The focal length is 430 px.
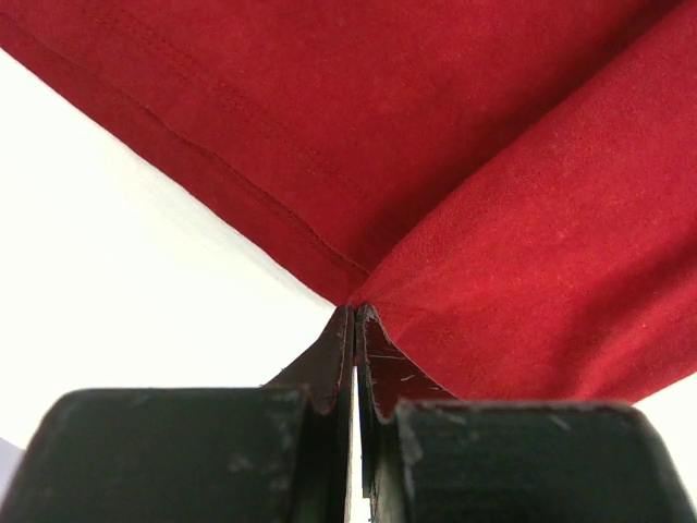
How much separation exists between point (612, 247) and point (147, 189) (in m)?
0.182

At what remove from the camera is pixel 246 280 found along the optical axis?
188mm

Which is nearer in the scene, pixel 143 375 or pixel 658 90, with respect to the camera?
pixel 658 90

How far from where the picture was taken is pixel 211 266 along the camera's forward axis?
18.7 cm

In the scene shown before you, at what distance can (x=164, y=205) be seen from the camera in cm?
17.5

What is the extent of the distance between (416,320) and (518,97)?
3.54 inches

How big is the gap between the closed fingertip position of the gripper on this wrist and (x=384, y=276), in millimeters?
18

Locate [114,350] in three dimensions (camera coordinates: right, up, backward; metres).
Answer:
(-0.121, -0.044, -0.213)

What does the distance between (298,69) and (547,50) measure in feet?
0.265

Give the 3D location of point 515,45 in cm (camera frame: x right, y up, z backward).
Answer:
(5.1, 6.9, -13.4)

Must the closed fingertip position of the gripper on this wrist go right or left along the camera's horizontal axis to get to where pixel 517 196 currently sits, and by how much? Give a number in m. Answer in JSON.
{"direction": "right", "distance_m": 0.054}

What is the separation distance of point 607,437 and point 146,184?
180mm

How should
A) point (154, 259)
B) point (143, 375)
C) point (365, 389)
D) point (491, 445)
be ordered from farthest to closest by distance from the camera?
point (143, 375) > point (154, 259) > point (365, 389) > point (491, 445)

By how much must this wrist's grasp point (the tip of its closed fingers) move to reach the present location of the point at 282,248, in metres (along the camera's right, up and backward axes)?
(-0.030, 0.025, -0.025)

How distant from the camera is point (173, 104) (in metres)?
0.152

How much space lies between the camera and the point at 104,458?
1.23 inches

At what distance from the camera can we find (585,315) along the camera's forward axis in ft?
0.563

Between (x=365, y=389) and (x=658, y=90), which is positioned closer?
(x=365, y=389)

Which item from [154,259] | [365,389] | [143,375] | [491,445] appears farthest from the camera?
[143,375]

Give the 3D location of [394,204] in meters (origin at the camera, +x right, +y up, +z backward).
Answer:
(0.015, 0.022, -0.160)

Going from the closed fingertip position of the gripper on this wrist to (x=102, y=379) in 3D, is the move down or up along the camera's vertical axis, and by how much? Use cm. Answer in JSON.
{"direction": "down", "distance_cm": 4.3}

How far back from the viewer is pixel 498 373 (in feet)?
0.611

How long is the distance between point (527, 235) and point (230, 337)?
0.139m

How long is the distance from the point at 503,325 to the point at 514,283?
0.070ft

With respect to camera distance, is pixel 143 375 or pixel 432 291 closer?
pixel 432 291

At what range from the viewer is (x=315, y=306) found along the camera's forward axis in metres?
0.192

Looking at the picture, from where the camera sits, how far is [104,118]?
0.161 m
